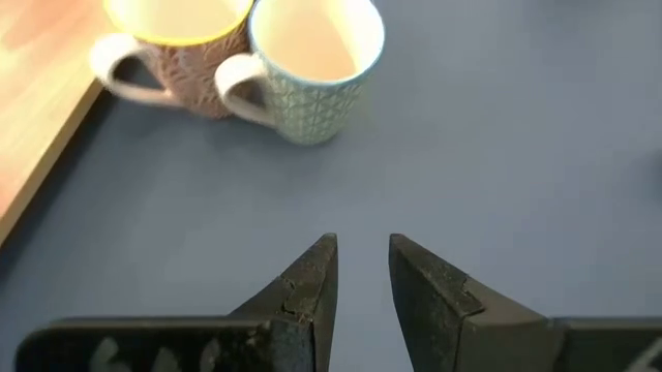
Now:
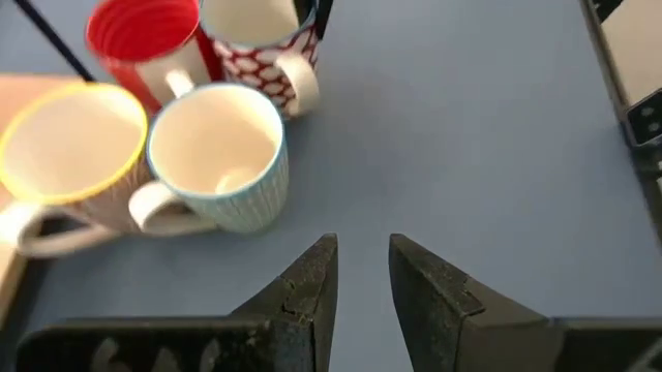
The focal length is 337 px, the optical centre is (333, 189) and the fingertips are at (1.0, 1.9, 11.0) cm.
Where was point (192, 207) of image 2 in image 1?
[275, 89]
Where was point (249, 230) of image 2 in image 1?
[305, 140]
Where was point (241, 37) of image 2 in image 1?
out of view
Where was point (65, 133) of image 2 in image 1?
out of view
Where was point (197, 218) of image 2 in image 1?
[262, 110]
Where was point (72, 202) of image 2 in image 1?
[169, 46]
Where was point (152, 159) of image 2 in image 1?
[252, 28]
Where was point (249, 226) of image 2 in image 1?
[310, 133]
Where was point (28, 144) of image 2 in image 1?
out of view
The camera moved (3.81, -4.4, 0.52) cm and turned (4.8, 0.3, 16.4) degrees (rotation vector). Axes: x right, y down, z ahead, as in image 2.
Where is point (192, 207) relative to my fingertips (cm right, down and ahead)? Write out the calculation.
In image 1: (275, 89)
Lens distortion: small
With the camera's turn undone = (275, 89) rotated by (-4.8, -0.3, -16.4) degrees = (253, 139)
Shift in y = 139 - 207 = -68 px
Pixels from centre = 139 - 189 = -50 px
Depth = (focal length × move down - pixels from centre × move ahead) / shift = (337 × (-4.4) - (-50) × 0.52) / (-68) = (-1482.8 - (-26)) / (-68) = -1456.8 / (-68) = 21.4 cm
Right of the camera = (x - centre x) × depth / focal length = (192 - 333) × 21.4 / 337 = -9.0 cm
Down from the camera = (y - centre y) × depth / focal length = (207 - 189) × 21.4 / 337 = 1.1 cm
Offset = (right, down, depth) - fingertips = (-9.0, 1.1, 21.4) - (1.0, 1.9, 11.0) = (-10.0, -0.8, 10.4) cm
Would the fingertips close on that exact spot? no
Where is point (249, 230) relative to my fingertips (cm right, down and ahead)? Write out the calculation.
In image 1: (305, 140)
Lens distortion: small
With the camera's turn undone = (305, 140) rotated by (-4.8, -0.3, -16.4) degrees = (295, 178)
Shift in y = 178 - 230 = -52 px
Pixels from centre = 178 - 189 = -11 px
Depth = (focal length × move down - pixels from centre × move ahead) / shift = (337 × (-4.4) - (-11) × 0.52) / (-52) = (-1482.8 - (-5.72)) / (-52) = -1477.08 / (-52) = 28.4 cm
Right of the camera = (x - centre x) × depth / focal length = (249 - 333) × 28.4 / 337 = -7.1 cm
Down from the camera = (y - centre y) × depth / focal length = (230 - 189) × 28.4 / 337 = 3.5 cm
Offset = (right, down, depth) - fingertips = (-7.1, 3.5, 28.4) - (1.0, 1.9, 11.0) = (-8.1, 1.6, 17.4) cm
Would the fingertips close on that exact spot? no
